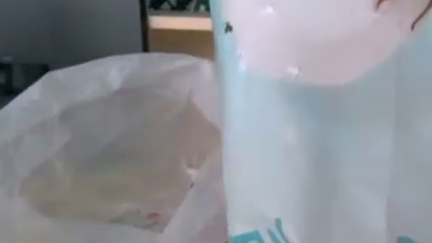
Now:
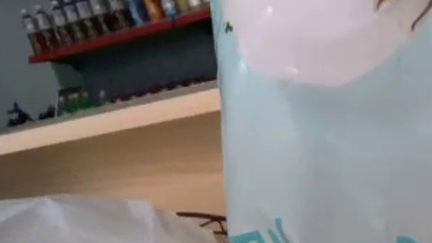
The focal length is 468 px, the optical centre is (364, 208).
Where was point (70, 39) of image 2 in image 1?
out of view
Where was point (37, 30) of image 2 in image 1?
out of view
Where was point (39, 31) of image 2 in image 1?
out of view
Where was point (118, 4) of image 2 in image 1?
out of view
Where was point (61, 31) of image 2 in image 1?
out of view
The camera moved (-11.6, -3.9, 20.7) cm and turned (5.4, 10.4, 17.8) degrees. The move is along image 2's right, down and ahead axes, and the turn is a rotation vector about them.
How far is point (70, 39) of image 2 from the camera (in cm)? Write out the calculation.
Same point in image 1: out of view, so can't triangulate
Depth ≈ 217.5 cm
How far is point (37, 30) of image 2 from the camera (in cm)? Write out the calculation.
Same point in image 1: out of view, so can't triangulate
Depth ≈ 218.9 cm
